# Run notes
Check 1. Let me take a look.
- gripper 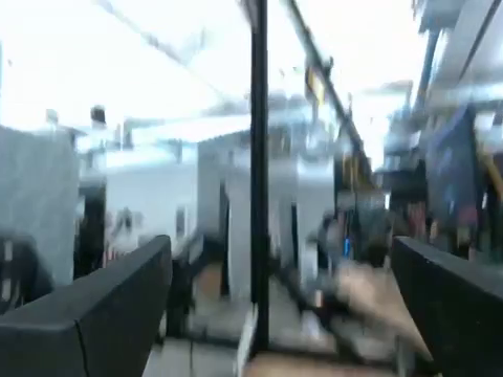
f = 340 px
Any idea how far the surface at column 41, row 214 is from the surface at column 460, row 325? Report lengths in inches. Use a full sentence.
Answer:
The actual distance between the surface at column 41, row 214 and the surface at column 460, row 325 is close to 97.5 in.
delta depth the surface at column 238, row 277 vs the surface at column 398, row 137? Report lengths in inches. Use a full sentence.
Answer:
The camera's distance to the surface at column 238, row 277 is greater than its distance to the surface at column 398, row 137 by 31.8 in.
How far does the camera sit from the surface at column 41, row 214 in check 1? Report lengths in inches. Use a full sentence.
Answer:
Measured from the camera, the surface at column 41, row 214 in check 1 is 84.2 in away.
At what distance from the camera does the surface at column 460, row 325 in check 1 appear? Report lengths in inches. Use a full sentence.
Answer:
The z-distance from the camera to the surface at column 460, row 325 in check 1 is 3.0 in.
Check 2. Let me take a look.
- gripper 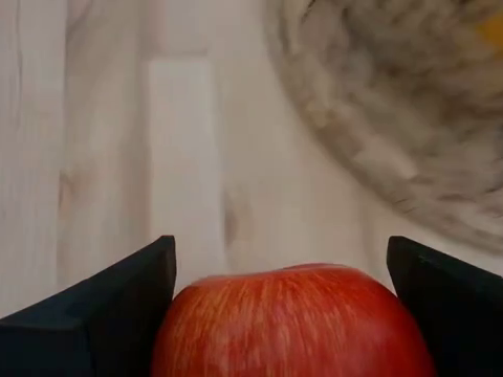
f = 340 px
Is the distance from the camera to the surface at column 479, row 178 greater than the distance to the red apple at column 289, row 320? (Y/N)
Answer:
Y
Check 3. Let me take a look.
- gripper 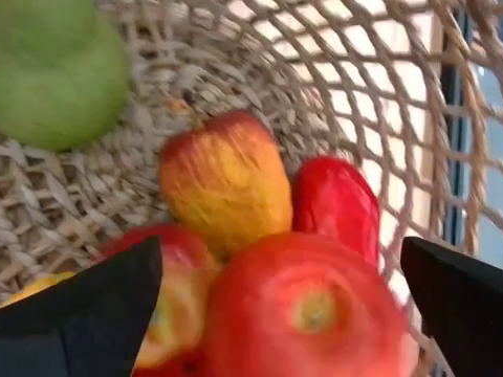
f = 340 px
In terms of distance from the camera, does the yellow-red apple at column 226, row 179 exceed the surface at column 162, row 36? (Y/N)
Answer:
N
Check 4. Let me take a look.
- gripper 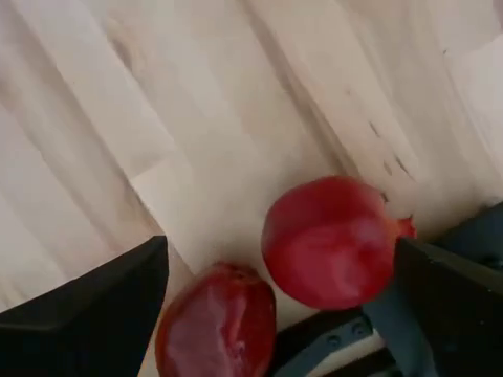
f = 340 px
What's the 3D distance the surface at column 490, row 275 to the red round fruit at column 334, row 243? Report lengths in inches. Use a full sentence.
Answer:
From the surface at column 490, row 275 to the red round fruit at column 334, row 243 it is 3.7 in.
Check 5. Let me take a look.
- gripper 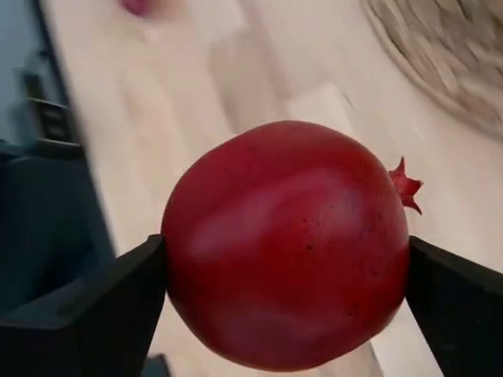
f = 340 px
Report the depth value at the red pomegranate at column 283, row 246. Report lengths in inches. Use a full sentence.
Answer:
The red pomegranate at column 283, row 246 lies at roughly 3.2 in from the camera.
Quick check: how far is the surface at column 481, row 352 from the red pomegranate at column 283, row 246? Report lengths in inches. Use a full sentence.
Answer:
distance from the surface at column 481, row 352 to the red pomegranate at column 283, row 246 is roughly 1.9 in
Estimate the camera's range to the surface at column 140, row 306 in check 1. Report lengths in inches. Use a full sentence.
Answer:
The camera depth at the surface at column 140, row 306 in check 1 is 3.2 in.
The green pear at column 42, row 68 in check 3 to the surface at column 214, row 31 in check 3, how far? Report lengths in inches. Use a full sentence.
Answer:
The 3D distance between the green pear at column 42, row 68 in check 3 and the surface at column 214, row 31 in check 3 comes to 5.1 in.
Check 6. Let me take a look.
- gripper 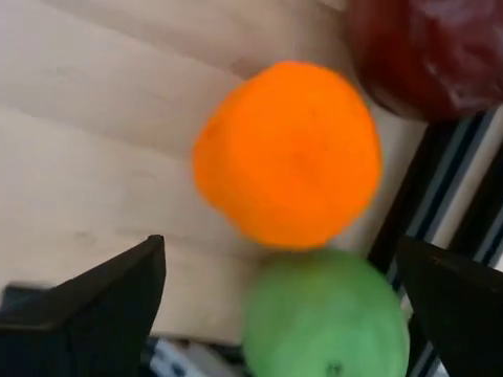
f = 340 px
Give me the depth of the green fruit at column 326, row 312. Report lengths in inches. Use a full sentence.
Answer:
The distance between the lens and the green fruit at column 326, row 312 is 5.5 in.
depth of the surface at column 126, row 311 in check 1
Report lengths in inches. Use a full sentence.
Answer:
The camera depth at the surface at column 126, row 311 in check 1 is 2.9 in.
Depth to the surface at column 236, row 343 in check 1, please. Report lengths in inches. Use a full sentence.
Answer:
The camera depth at the surface at column 236, row 343 in check 1 is 32.4 in.
